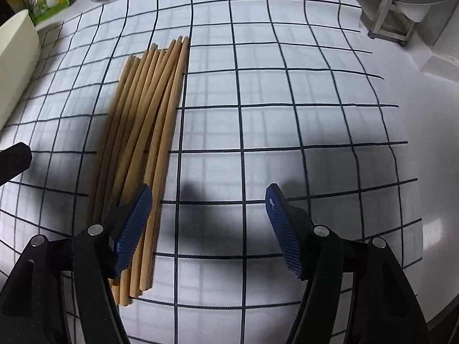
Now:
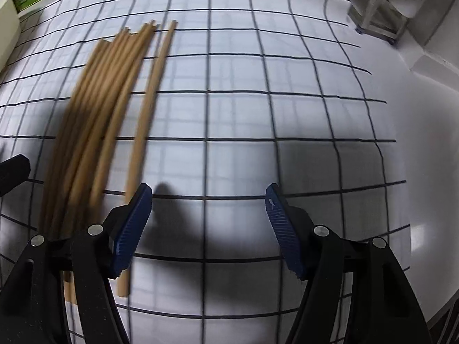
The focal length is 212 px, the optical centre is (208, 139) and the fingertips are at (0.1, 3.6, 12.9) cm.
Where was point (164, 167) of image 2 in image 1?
[206, 177]
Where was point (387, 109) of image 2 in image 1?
[399, 112]
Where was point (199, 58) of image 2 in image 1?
[229, 73]
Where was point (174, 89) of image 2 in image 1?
[208, 104]
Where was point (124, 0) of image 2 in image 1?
[147, 14]
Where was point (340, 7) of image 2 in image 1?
[352, 14]
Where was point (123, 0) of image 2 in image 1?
[146, 15]
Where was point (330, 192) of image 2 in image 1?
[350, 192]
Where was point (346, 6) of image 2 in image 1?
[358, 13]
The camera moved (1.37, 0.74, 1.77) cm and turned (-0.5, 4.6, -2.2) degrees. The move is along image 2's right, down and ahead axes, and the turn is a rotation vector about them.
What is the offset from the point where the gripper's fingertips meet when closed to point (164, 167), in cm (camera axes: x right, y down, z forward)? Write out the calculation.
Same point in image 1: (206, 177)
Lens distortion: small
With the camera's turn undone = (206, 177) rotated by (0.5, -4.6, 2.2) degrees = (188, 175)
Parallax in x = 188 - 164 = 24 px
Pixels from centre = 188 - 208 = -20 px
Depth = (focal length * move right - pixels from centre * move ahead) / parallax = (212 * 1.37 - (-20) * 1.77) / 24 = (290.44 - (-35.4)) / 24 = 325.84 / 24 = 13.6 cm
Right of the camera = (x - centre x) * depth / focal length = (164 - 208) * 13.6 / 212 = -2.8 cm
Down from the camera = (y - centre y) * depth / focal length = (167 - 139) * 13.6 / 212 = 1.8 cm
From the fingertips = (right, down, depth) - fingertips = (-2.8, 1.8, 13.6) - (0.1, 3.6, 12.9) = (-2.9, -1.8, 0.7) cm
Between the fingers? maybe
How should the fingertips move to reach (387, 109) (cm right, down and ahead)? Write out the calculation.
Same point in image 1: (399, 112)
Lens distortion: too large to triangulate
Depth: about 14.8 cm
Right of the camera: about 17.2 cm
Down from the camera: about -2.9 cm
From the fingertips = (right, down, depth) - fingertips = (17.2, -2.9, 14.8) - (0.1, 3.6, 12.9) = (17.1, -6.5, 1.9) cm
Between the fingers? no
